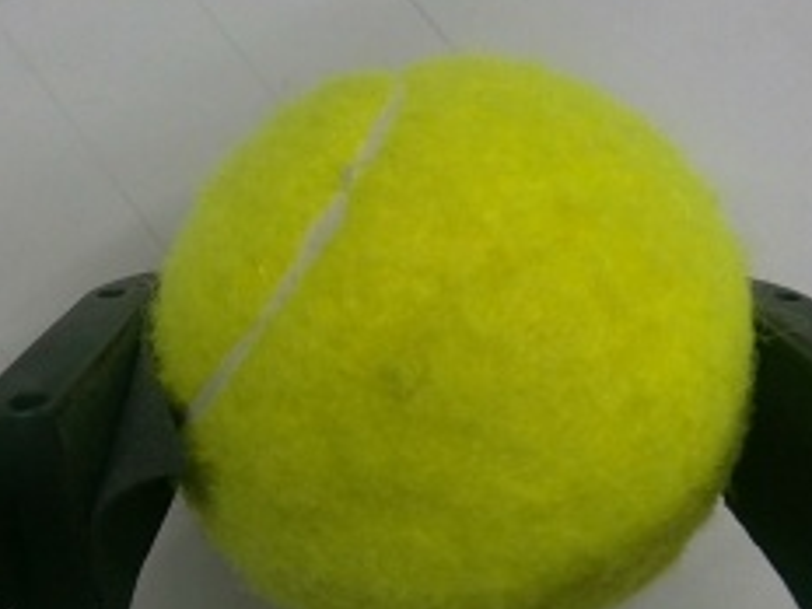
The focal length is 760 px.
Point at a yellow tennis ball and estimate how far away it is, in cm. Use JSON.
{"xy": [449, 316], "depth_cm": 5.7}
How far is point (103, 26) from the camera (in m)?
0.131
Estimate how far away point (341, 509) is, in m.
0.061
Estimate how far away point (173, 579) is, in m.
0.119
